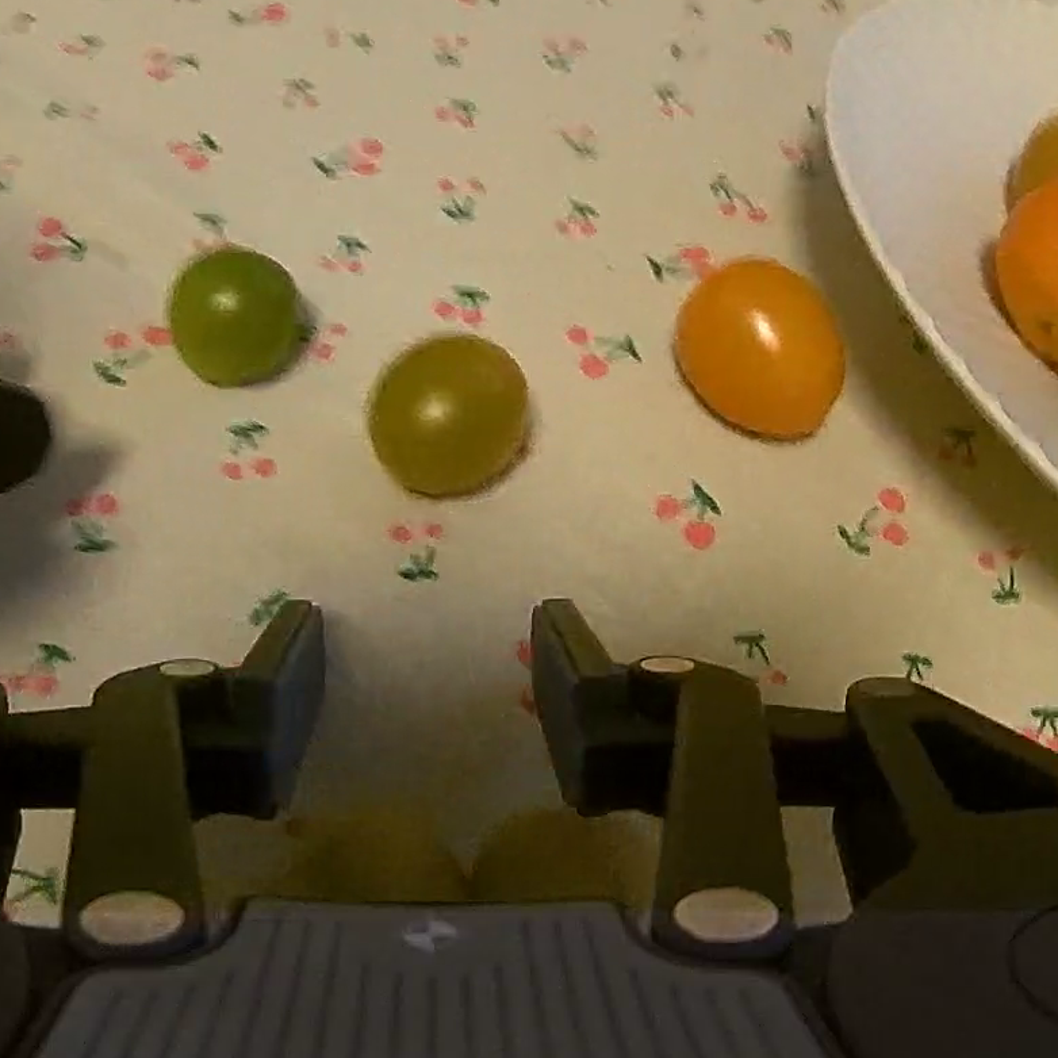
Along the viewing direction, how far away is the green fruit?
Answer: 0.190 metres.
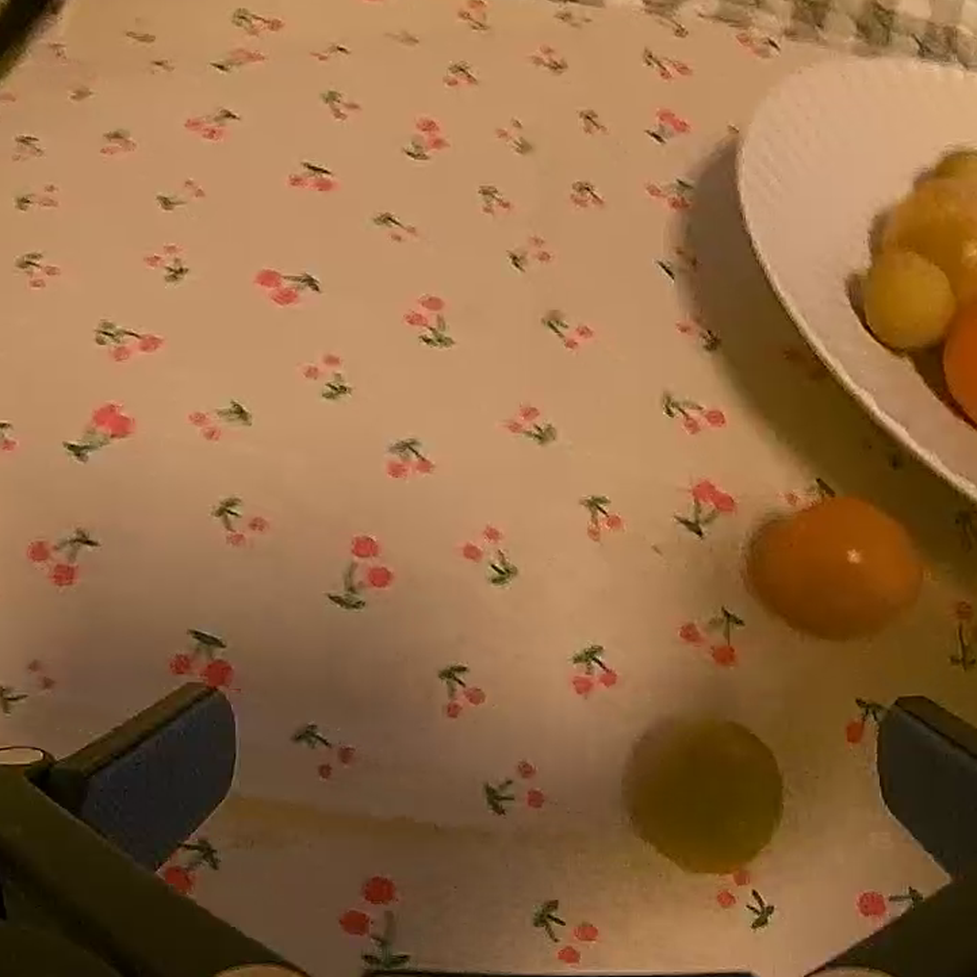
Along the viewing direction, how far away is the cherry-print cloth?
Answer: 0.244 metres.
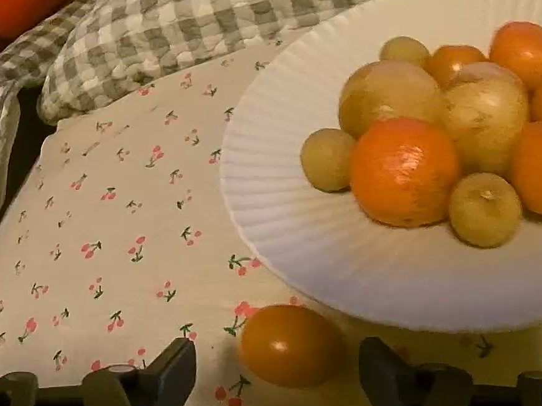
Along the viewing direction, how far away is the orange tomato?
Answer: 0.159 metres.
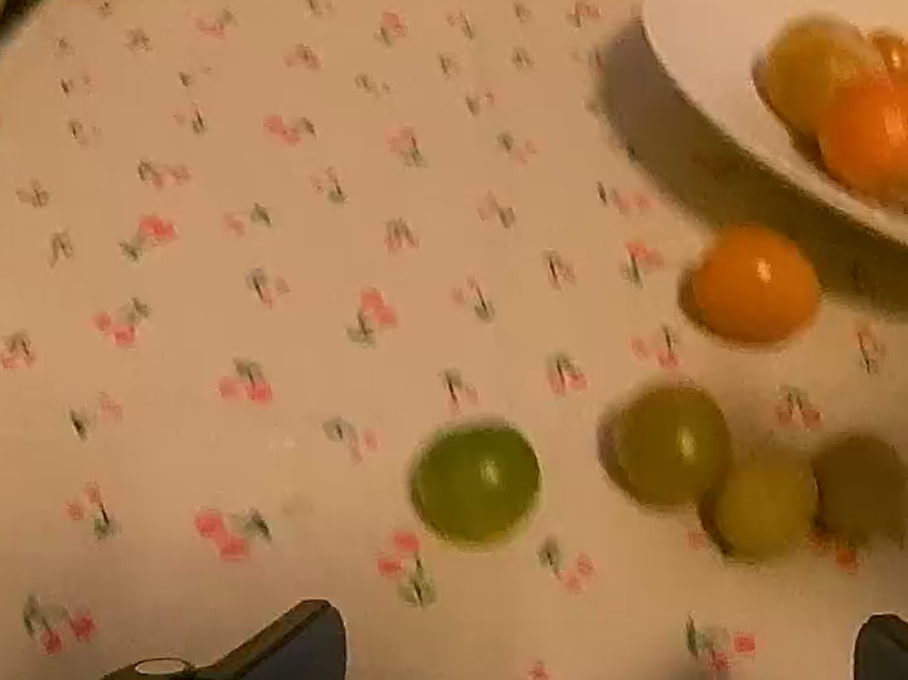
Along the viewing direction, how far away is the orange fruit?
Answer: 0.258 metres.
